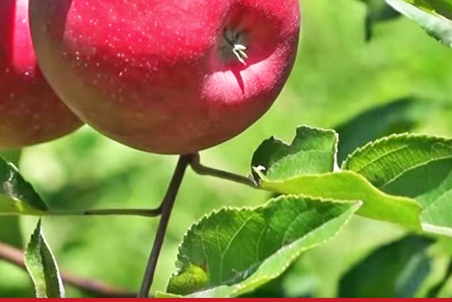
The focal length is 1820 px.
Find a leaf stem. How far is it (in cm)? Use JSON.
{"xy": [223, 174], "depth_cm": 53.0}
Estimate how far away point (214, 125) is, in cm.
50.2
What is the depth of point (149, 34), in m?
0.49
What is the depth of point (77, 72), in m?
0.50
